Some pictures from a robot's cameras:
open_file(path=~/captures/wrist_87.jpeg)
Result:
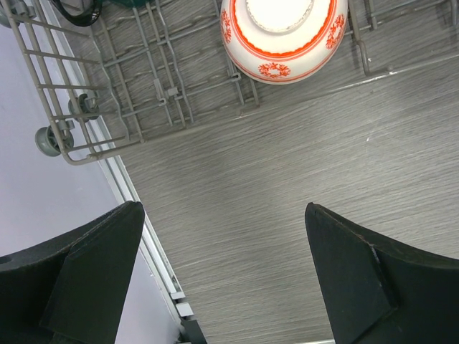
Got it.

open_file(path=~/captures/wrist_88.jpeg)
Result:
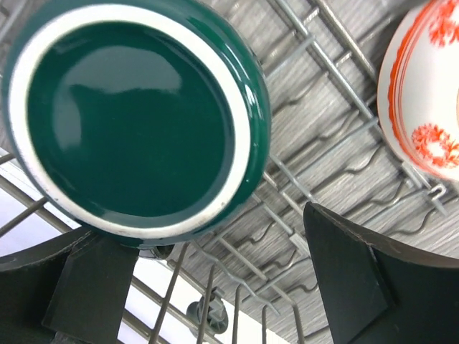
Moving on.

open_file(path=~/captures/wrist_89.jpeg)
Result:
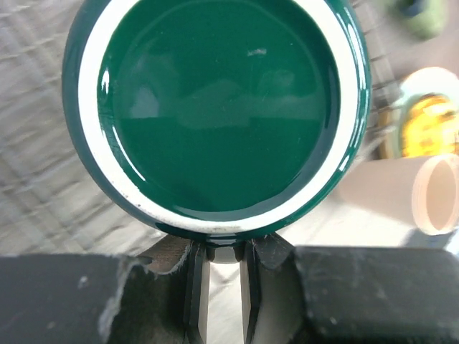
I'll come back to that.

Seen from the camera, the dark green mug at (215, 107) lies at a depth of 8 centimeters.
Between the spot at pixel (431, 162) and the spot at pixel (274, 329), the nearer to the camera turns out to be the spot at pixel (274, 329).
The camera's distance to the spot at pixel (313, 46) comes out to 7 centimeters.
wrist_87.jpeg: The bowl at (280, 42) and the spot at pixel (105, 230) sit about 19 centimeters from each other.
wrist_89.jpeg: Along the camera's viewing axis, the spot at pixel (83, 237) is 27 centimeters out.
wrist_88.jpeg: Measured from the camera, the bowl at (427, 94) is 12 centimeters away.
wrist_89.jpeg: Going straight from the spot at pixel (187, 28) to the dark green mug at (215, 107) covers 2 centimeters.
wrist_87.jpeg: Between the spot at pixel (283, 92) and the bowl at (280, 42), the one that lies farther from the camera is the spot at pixel (283, 92).
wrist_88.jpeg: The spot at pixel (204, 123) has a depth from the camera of 8 centimeters.
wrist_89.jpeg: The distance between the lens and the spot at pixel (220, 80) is 8 centimeters.
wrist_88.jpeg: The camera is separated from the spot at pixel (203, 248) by 21 centimeters.
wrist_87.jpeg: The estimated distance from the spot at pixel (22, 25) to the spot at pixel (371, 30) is 33 centimeters.
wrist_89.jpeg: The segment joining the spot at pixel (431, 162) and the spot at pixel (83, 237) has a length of 36 centimeters.
